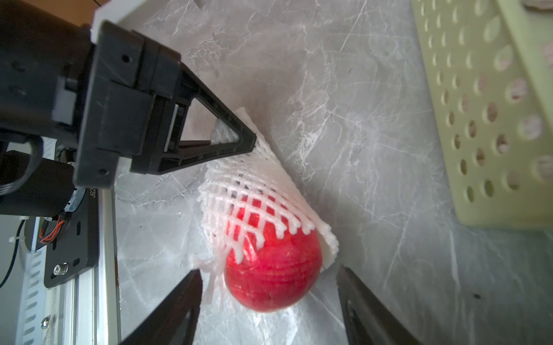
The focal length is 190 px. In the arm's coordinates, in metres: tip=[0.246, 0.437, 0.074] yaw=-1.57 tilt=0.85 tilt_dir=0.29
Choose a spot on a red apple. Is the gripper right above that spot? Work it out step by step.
Red apple: pixel (275, 274)
Where the gripper would land: (271, 278)
Offset right in the picture ≈ 0.002 m
Offset up in the picture ≈ 0.002 m
Picture right, in the arm's axes = (cos(yaw), sin(yaw)) = (cos(-1.57), sin(-1.57)) = (0.001, -1.000)
Picture up, in the arm's axes = (-sin(yaw), cos(yaw)) = (1.000, 0.001)
Move = offset right · picture right + offset up · picture up = 0.002 · (0.001, -1.000) + 0.002 · (1.000, 0.001) = (0.002, -0.002) m
New position = tip + move = (0.246, 0.437) + (0.002, -0.002) = (0.248, 0.435) m
Length of the move = √(0.002² + (-0.002)²) = 0.003 m
Lined up (within 0.02 m)? 0.003 < 0.02, so yes
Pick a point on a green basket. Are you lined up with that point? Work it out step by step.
Green basket: pixel (482, 40)
Where the gripper would land: (271, 278)
Offset right in the picture ≈ 0.103 m
Offset up in the picture ≈ 0.098 m
Picture right, in the arm's axes = (cos(yaw), sin(yaw)) = (cos(-1.57), sin(-1.57)) = (0.001, -1.000)
Picture up, in the arm's axes = (-sin(yaw), cos(yaw)) = (1.000, 0.001)
Move = offset right · picture right + offset up · picture up = 0.103 · (0.001, -1.000) + 0.098 · (1.000, 0.001) = (0.098, -0.103) m
New position = tip + move = (0.246, 0.437) + (0.098, -0.103) = (0.344, 0.334) m
Length of the move = √(0.098² + (-0.103)²) = 0.142 m
Lined up (within 0.02 m)? 0.142 ≥ 0.02, so no
